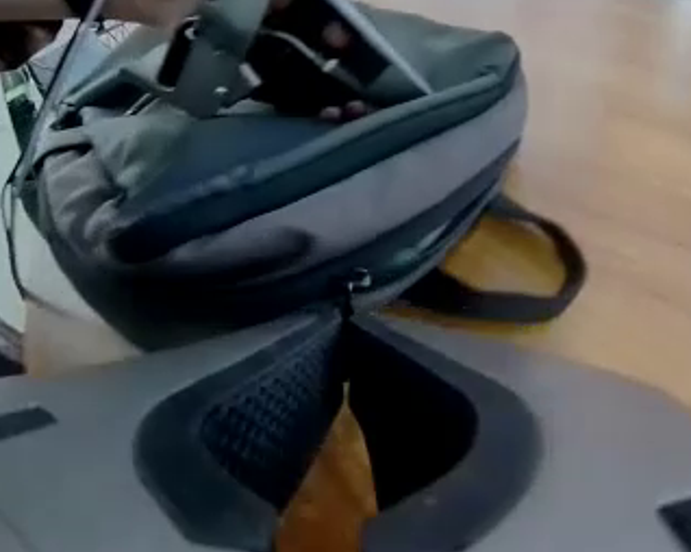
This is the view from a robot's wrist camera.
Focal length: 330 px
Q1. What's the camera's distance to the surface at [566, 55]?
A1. Approx. 27.1 cm

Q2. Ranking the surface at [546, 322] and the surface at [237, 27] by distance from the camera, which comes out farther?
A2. The surface at [546, 322]

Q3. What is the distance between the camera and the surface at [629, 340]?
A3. Approx. 13.3 cm

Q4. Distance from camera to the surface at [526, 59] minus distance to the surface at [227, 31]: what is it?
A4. Approx. 16.2 cm

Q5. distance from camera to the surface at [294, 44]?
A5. Approx. 13.6 cm

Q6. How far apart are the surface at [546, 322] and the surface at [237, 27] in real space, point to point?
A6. Approx. 20.6 cm

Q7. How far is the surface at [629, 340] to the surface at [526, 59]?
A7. Approx. 31.5 cm

